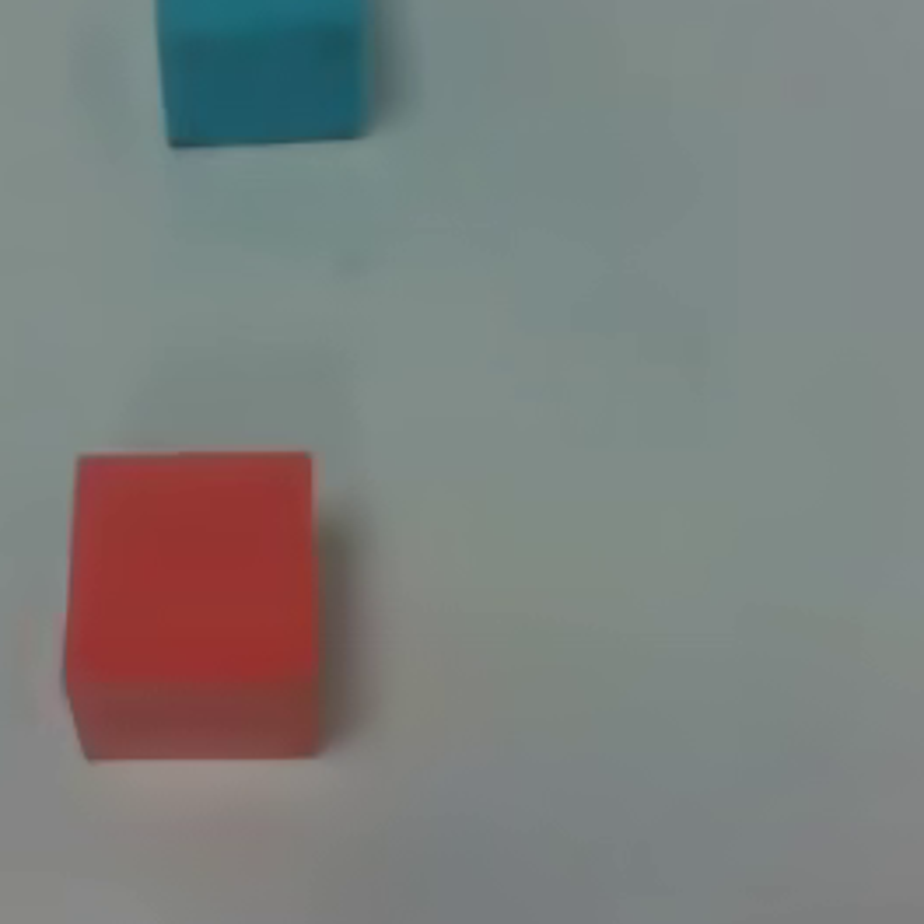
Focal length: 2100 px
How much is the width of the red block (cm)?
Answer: 3.8 centimetres.
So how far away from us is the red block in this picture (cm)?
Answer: 31.8 centimetres.
